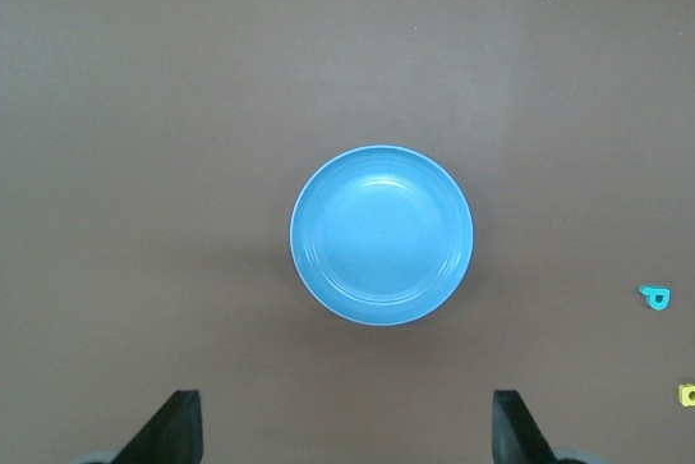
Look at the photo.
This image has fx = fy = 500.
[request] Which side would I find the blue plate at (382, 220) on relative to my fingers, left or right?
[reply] The side of the gripper that the blue plate at (382, 220) is on is the right.
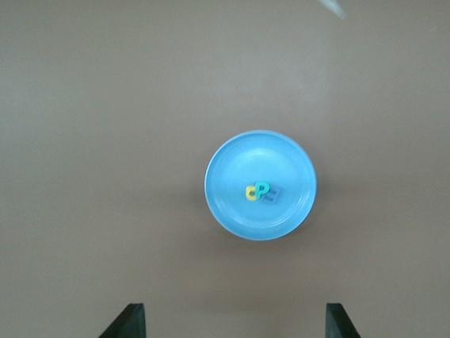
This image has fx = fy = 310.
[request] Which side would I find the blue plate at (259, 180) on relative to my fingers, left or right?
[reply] The side of the gripper that the blue plate at (259, 180) is on is the right.
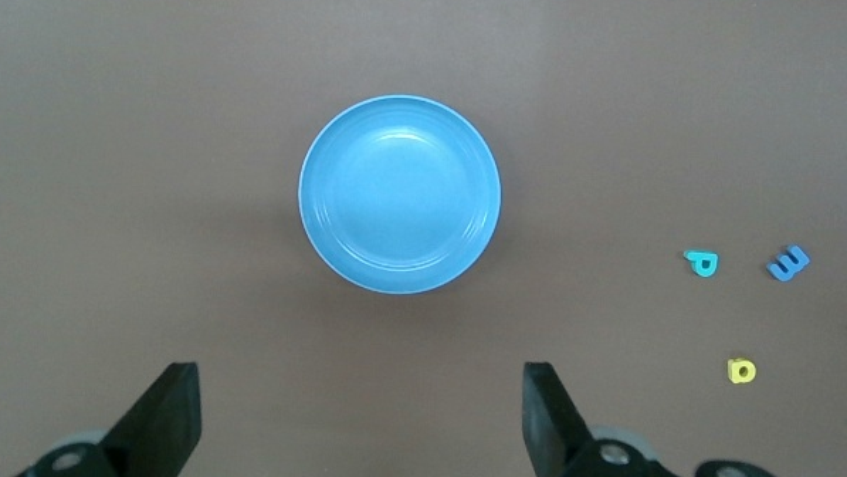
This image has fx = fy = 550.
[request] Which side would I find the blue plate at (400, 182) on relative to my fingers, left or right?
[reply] The side of the gripper that the blue plate at (400, 182) is on is the right.
